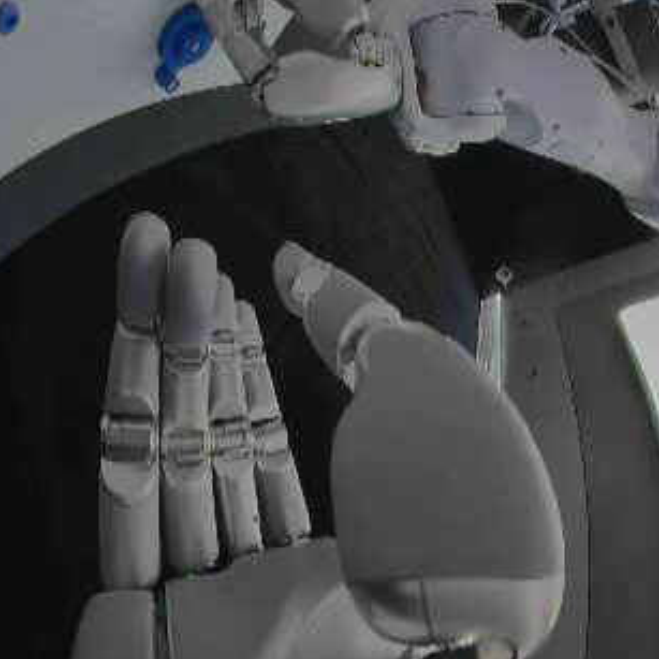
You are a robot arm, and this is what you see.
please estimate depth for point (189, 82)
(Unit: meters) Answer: 0.258 meters
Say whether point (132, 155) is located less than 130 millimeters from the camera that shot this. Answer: no
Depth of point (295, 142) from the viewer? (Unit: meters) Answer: 1.191 meters
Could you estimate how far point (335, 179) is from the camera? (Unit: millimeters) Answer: 1320 millimeters
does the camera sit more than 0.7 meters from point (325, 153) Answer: yes
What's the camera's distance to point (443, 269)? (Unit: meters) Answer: 2.155 meters
